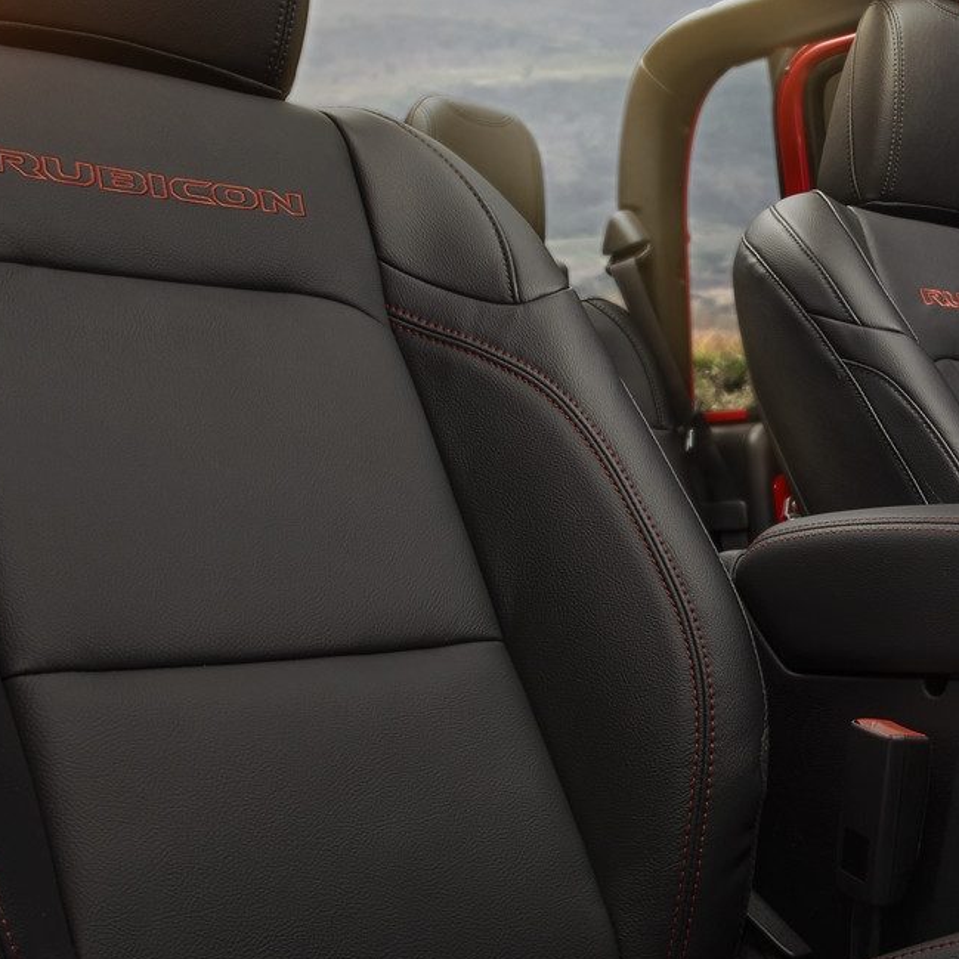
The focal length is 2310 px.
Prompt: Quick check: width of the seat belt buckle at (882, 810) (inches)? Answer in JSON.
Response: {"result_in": 1.7}

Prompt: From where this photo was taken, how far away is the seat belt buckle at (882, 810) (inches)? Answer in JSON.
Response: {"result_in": 48.8}

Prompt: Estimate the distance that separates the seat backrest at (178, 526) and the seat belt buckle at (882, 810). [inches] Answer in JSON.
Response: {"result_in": 16.3}

